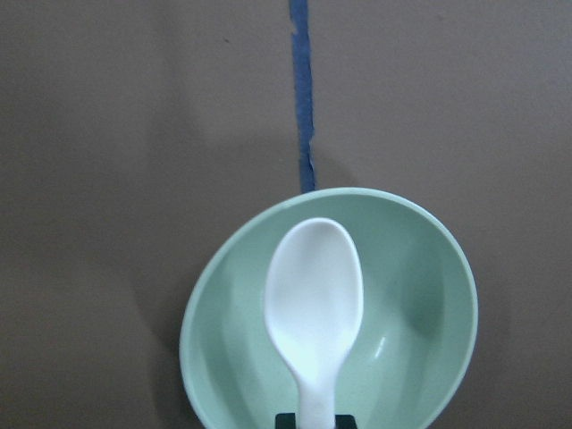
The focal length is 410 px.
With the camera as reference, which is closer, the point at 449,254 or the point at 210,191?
the point at 449,254

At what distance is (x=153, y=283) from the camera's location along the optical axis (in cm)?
21.7

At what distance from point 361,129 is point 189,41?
98 mm

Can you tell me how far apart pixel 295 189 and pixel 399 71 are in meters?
0.084

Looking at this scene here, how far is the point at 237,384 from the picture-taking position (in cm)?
20.2

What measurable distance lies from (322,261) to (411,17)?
146 mm

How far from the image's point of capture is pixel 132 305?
0.217 metres

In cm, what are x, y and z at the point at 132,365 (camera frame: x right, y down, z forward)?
(-8.2, 8.0, 22.2)

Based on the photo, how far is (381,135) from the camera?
0.746ft

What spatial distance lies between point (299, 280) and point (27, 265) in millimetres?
140

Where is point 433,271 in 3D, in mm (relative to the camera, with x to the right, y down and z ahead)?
(73, 27, 205)

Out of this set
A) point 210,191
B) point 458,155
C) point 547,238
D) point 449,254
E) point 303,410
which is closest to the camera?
point 303,410

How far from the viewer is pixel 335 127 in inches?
8.73

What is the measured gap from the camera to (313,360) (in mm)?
148

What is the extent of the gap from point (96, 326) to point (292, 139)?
14.1 cm

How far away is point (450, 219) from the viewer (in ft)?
0.804

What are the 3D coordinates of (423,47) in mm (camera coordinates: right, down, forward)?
(74, -91, 224)

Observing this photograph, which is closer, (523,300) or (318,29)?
(318,29)

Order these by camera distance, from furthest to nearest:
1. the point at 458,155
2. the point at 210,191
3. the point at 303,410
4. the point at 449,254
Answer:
the point at 458,155
the point at 210,191
the point at 449,254
the point at 303,410

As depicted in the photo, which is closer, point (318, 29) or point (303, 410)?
point (303, 410)

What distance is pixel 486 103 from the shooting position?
237 millimetres

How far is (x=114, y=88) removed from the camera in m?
0.198

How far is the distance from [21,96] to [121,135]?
0.046 m
